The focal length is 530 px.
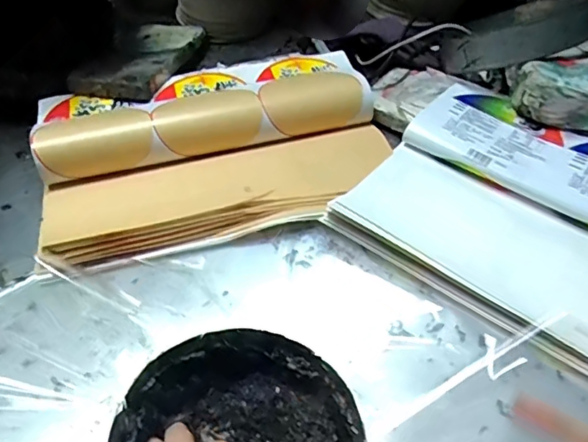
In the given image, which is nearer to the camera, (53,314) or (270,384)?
(270,384)

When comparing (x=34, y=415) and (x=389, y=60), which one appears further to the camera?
(x=389, y=60)

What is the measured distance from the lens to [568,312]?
1.933ft

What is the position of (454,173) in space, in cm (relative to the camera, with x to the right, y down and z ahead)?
(19.4, -5.8, 64.0)

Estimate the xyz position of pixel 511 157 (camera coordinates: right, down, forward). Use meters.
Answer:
(0.257, -0.075, 0.628)

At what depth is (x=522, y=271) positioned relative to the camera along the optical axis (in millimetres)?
610

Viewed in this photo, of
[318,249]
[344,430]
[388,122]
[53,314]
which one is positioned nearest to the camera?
[344,430]

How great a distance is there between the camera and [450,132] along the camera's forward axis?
64.8 centimetres

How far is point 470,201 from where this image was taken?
62.9cm

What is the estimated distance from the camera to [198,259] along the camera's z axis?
1.742 feet

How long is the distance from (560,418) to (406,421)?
0.562ft

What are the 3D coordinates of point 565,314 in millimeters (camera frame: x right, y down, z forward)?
(301, 103, 590)

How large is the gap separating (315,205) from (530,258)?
10.02 inches

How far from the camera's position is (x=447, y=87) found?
2.387ft

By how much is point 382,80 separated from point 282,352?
0.46 metres

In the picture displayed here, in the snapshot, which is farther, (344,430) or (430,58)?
(430,58)

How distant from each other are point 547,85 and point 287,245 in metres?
0.36

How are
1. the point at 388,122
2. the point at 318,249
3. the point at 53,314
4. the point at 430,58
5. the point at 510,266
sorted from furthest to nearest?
the point at 430,58
the point at 388,122
the point at 510,266
the point at 318,249
the point at 53,314

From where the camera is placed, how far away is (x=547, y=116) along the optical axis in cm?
64.8

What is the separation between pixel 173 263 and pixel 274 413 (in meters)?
0.18

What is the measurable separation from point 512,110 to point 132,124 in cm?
46.5

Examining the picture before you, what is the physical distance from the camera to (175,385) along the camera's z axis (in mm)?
421

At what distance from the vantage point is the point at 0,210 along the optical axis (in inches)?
23.46
